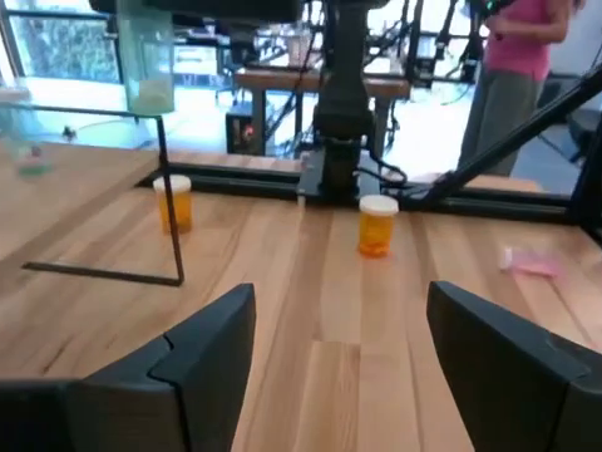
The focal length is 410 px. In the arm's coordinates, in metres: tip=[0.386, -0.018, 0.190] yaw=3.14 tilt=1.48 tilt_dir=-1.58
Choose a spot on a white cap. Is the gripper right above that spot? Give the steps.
White cap: at (376, 205)
Spot straight below the gripper: below the picture
Offset right in the picture ≈ 0.083 m
Offset up in the picture ≈ 0.360 m
Picture right, in the arm's axes = (cos(yaw), sin(yaw)) = (cos(3.14), sin(3.14)) = (-1.000, 0.002)
Picture up, in the arm's axes = (-sin(yaw), cos(yaw)) = (-0.002, -1.000)
Move = offset right × picture right + offset up × picture up = 0.083 × (-1.000, 0.002) + 0.360 × (-0.002, -1.000) = (-0.084, -0.360) m
New position = tip + move = (0.386, -0.018) + (-0.084, -0.360) = (0.302, -0.378) m
Length of the move = √((-0.084)² + (-0.360)²) = 0.370 m
Lined up (within 0.02 m)? 0.370 ≥ 0.02, so no
